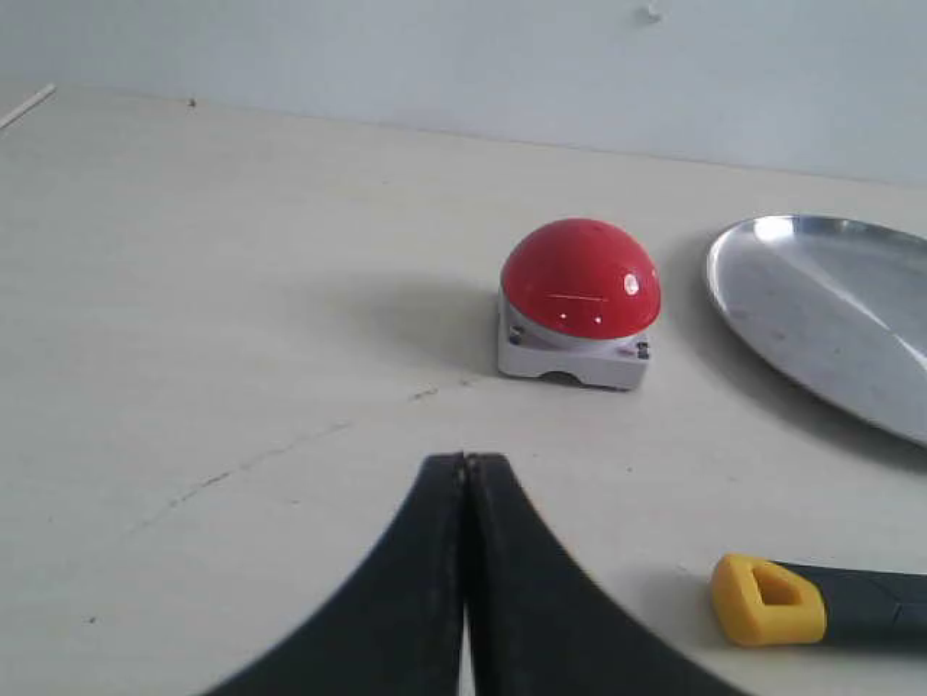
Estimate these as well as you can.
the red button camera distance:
380 mm
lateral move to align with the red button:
62 mm right
